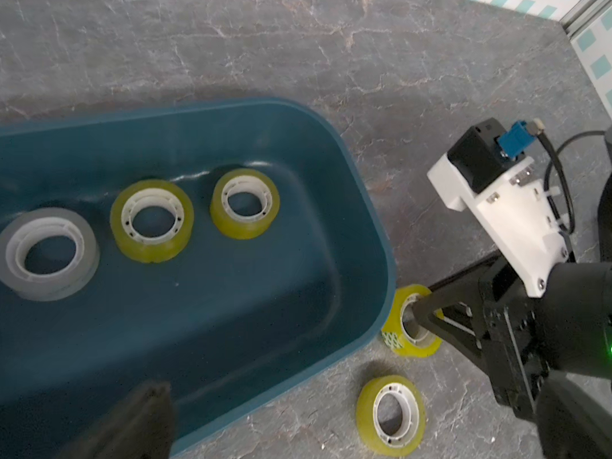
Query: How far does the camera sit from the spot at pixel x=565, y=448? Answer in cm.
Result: 8.3 centimetres.
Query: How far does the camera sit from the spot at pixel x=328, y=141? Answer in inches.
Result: 10.8 inches.
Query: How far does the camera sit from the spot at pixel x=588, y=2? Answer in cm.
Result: 58.8 centimetres.
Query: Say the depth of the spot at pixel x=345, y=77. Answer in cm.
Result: 38.2 centimetres.
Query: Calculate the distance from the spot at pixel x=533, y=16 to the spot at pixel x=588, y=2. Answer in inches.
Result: 5.4 inches.
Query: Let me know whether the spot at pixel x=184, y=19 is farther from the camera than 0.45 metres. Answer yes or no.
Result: No.
